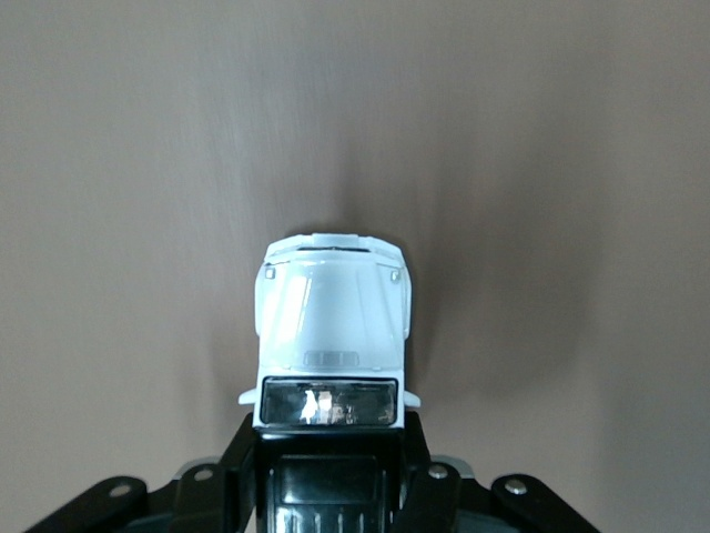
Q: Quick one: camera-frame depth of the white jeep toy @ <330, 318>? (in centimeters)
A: Around 12.8 cm.
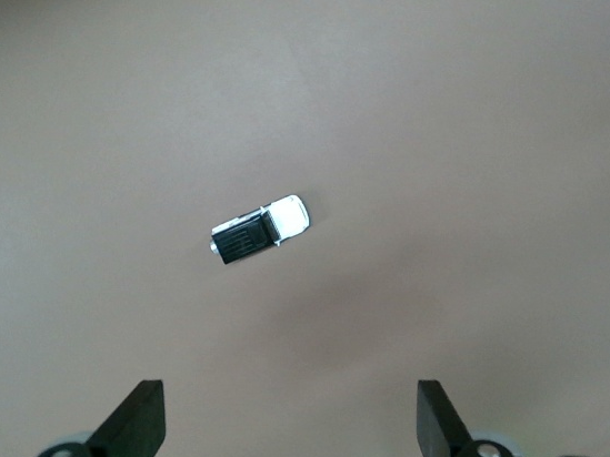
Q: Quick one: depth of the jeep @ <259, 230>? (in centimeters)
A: Around 55.0 cm.
